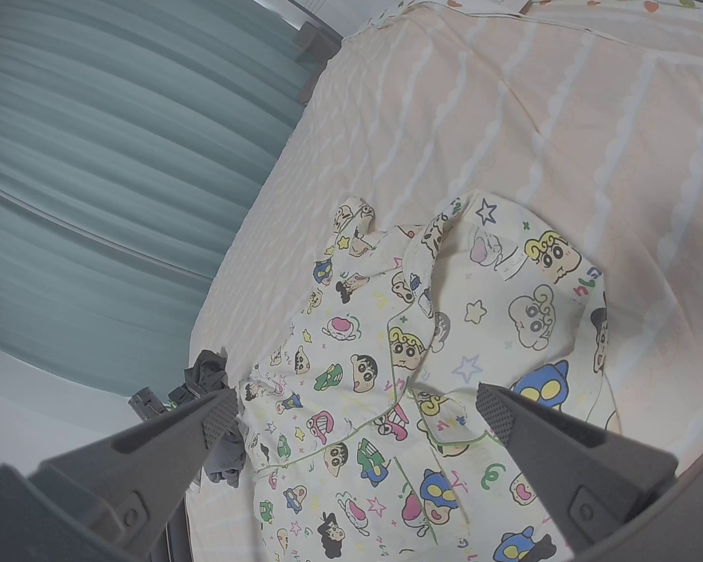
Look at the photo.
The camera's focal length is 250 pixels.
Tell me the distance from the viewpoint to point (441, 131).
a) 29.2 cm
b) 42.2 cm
a)
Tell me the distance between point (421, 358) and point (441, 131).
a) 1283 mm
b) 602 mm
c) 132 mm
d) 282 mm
d)
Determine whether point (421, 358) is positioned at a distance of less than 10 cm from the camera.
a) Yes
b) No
b)
